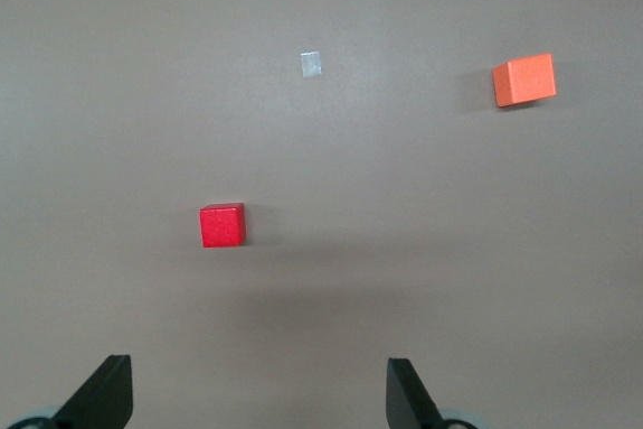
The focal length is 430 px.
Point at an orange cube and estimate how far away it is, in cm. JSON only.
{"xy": [523, 78], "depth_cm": 50.0}
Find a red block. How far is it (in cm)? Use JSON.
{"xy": [224, 225], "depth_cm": 54.5}
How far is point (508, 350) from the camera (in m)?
0.583
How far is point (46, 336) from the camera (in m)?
0.636
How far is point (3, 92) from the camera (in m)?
0.595
